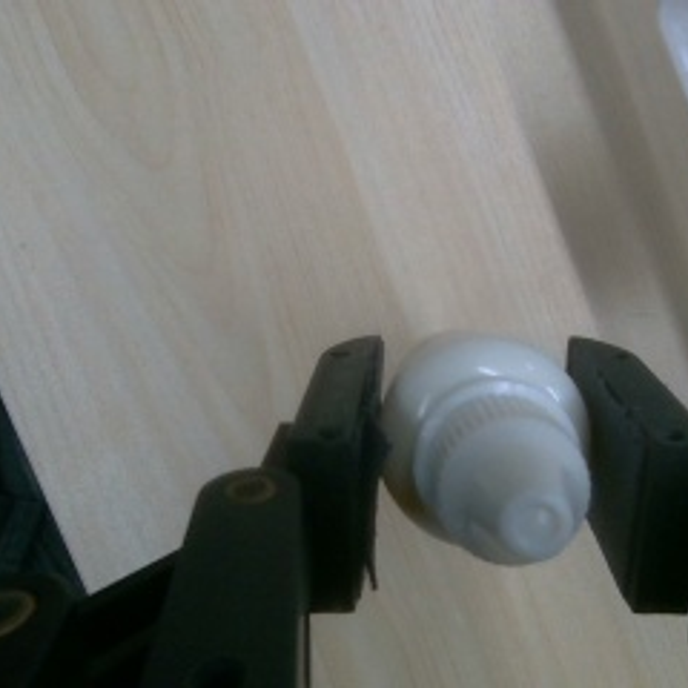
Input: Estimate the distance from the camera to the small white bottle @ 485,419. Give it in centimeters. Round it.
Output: 8
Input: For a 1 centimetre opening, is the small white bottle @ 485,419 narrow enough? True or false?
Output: false
